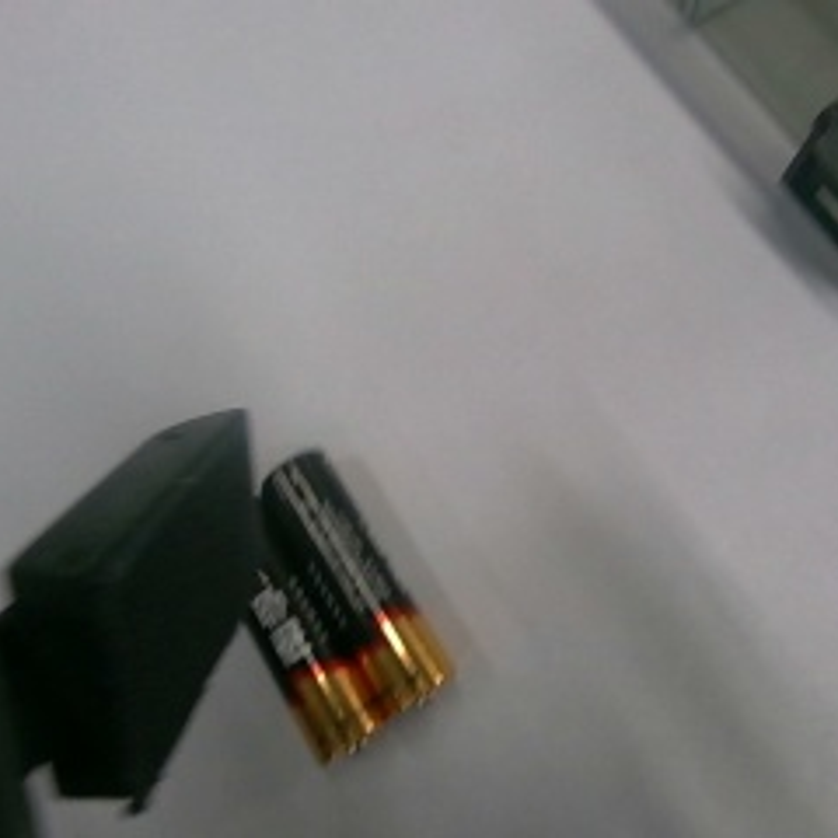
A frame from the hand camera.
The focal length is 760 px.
A grasp on the battery at (333, 556) requires a jaw opening of about 0.5 inches.
The longest visible dimension of the battery at (333, 556) is 1.9 inches.
